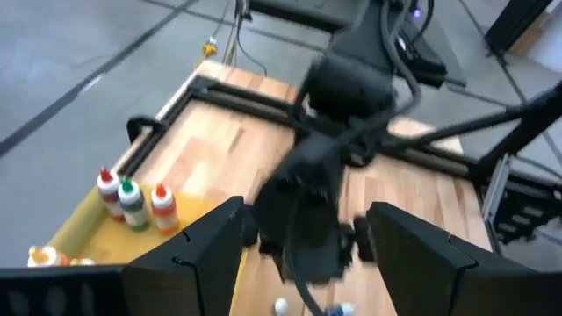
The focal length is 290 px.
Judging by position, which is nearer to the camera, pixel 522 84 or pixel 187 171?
pixel 187 171

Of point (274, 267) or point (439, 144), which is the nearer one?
point (274, 267)

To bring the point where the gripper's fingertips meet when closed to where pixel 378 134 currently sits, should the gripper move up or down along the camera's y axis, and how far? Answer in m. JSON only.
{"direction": "up", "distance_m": 0.041}

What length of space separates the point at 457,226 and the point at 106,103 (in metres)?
2.01

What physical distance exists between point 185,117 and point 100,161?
1171mm

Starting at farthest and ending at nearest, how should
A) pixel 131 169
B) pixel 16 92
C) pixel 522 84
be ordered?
pixel 522 84 > pixel 16 92 > pixel 131 169

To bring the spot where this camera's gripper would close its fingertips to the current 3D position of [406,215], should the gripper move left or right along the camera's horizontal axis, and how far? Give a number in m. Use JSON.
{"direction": "right", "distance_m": 0.029}

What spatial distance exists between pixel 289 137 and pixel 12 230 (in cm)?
136.3

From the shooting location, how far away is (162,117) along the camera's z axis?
620 millimetres

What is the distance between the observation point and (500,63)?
3.19 m

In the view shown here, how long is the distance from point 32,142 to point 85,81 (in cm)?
58.8

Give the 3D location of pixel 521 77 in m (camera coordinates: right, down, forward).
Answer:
(2.567, -0.896, 3.036)

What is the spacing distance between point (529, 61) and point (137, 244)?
14.790 feet

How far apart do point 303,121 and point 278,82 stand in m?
0.60

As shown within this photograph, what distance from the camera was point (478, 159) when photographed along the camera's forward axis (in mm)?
708

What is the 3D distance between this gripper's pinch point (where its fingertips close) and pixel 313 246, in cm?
12.9

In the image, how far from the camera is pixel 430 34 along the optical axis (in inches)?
40.49

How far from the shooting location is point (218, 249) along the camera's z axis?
0.07m

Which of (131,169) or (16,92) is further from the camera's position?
(16,92)

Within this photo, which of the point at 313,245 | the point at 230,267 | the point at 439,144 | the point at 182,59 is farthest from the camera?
the point at 182,59

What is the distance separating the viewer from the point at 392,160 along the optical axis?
69.3cm

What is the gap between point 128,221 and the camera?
1.445 feet

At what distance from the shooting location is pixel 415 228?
7.9 cm

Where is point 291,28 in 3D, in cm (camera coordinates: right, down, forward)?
(8.8, -135.8, 291.2)

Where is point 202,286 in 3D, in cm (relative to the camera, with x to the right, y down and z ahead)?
(-1.8, 2.8, 6.2)

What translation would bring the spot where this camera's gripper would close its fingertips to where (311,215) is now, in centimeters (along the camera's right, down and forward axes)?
(1.0, 2.1, 10.1)

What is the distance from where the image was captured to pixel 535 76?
311.2 centimetres
